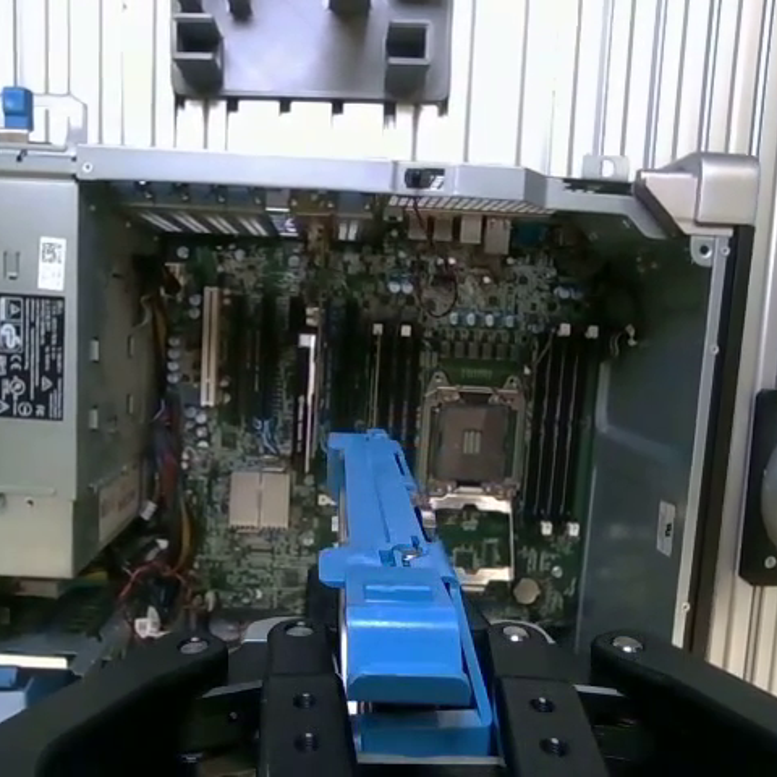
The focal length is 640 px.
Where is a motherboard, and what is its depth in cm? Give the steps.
Pixel: (441, 340)
Endpoints: (159, 411), (588, 425)
Span in pixels = sqrt((588 - 159)^2 + (425 - 411)^2) = 429 px
True span ≈ 31.7 cm
Distance = focal length * true span / span in pixels = 640 * 31.7 / 429 = 47.3 cm
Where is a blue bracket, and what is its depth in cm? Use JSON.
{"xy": [408, 656], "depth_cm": 10.5}
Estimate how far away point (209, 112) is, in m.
0.48
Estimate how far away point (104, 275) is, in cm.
36.5
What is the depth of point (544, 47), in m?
0.47
